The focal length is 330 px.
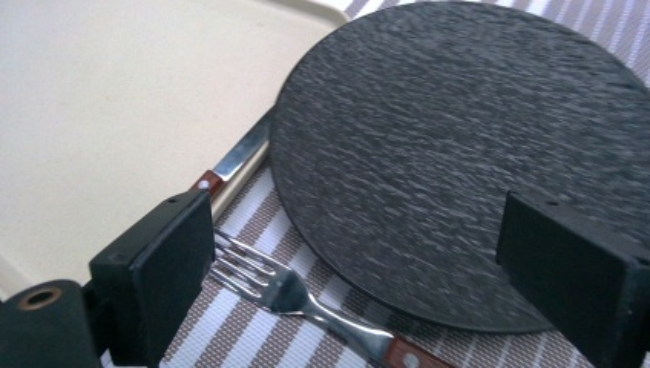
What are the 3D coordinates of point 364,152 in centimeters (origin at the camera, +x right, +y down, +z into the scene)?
(2.3, -1.8, 18.9)

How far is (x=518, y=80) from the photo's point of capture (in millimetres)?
202

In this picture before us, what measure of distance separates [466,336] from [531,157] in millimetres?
102

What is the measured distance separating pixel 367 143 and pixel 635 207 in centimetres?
13.4

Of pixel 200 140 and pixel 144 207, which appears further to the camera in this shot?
pixel 200 140

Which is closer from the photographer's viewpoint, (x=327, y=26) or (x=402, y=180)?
(x=402, y=180)

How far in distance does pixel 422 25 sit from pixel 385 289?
17.8 cm

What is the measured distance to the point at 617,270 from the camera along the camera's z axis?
0.203 feet

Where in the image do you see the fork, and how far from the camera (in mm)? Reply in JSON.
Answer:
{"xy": [284, 290], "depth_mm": 167}

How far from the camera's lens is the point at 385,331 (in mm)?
151

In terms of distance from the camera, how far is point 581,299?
69 millimetres

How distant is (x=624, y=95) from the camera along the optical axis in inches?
7.21

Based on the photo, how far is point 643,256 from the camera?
6.2 centimetres

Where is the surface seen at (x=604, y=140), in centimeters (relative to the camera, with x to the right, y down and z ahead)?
(15.1, -2.4, 17.7)

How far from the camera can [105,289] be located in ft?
0.204

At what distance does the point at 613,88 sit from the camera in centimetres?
18.6

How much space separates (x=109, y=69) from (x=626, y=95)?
34.2cm

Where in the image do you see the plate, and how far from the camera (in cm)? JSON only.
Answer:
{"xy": [459, 154], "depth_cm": 18.8}
